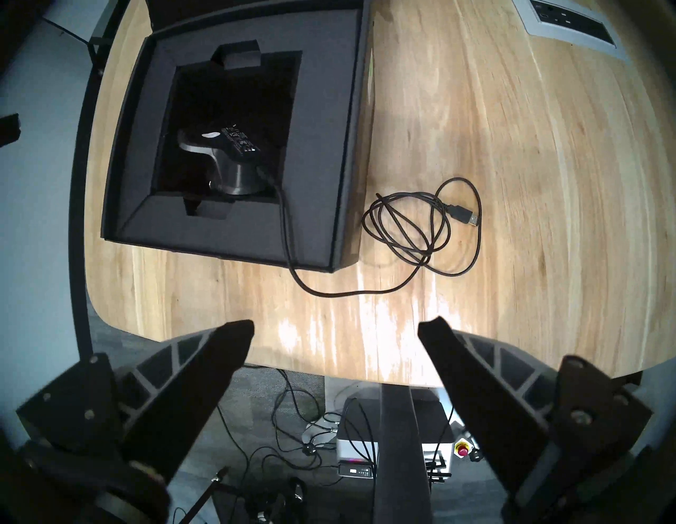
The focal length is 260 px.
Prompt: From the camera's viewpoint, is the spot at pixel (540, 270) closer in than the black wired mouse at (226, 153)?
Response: no

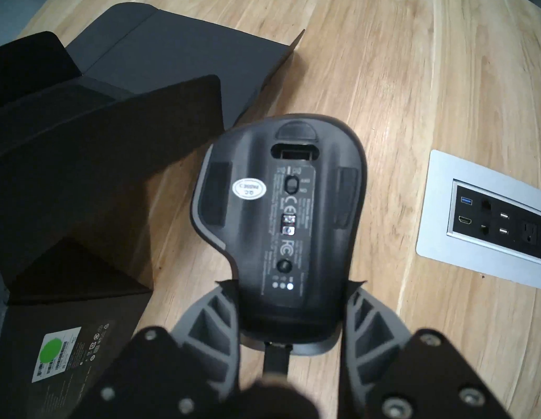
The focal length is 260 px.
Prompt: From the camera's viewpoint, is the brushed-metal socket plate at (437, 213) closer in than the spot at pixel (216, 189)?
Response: no

